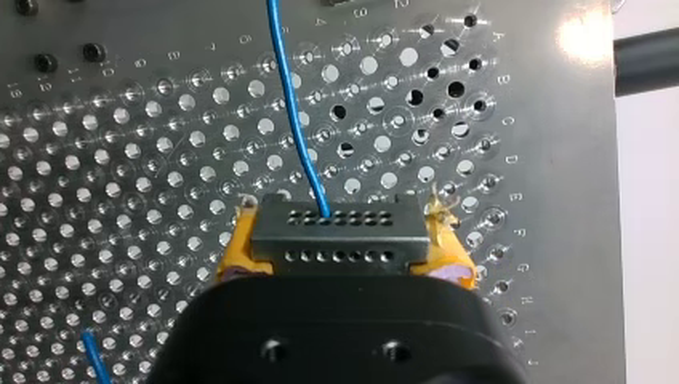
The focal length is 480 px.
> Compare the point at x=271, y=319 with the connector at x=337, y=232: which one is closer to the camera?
The point at x=271, y=319 sits closer.
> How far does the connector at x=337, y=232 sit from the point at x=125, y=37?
That's roughly 202 millimeters.
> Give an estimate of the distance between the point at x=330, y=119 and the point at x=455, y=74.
About 67 millimeters apart.
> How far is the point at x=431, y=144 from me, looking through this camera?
249 millimeters or so.
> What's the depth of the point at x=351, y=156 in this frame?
Roughly 257 millimeters.
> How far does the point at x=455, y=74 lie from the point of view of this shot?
Close to 237 millimeters.
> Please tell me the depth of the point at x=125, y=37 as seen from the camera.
255 millimeters from the camera.
